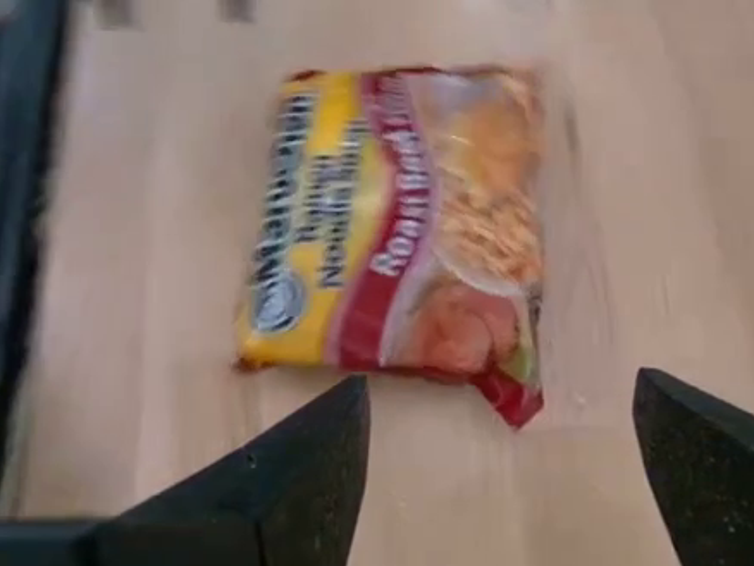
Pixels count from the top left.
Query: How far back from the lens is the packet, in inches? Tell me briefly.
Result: 7.5 inches or so.
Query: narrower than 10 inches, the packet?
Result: Yes.
